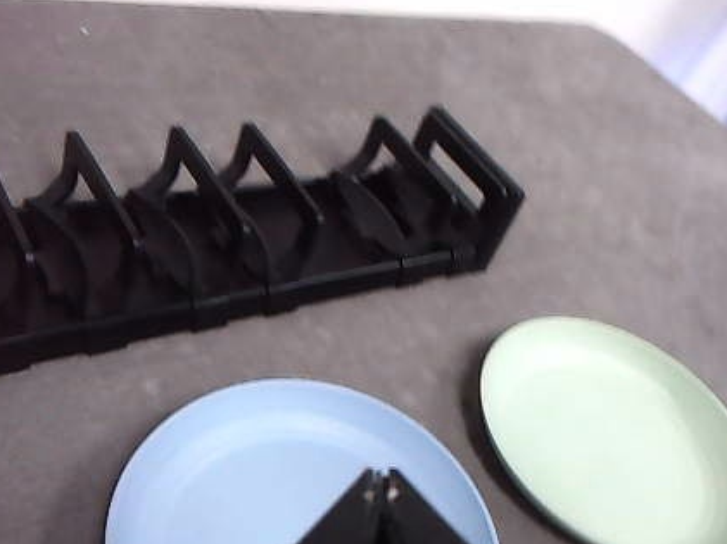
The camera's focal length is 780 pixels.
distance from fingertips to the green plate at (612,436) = 44.2 cm
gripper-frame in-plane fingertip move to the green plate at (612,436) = right: 16.0 cm and down: 18.2 cm
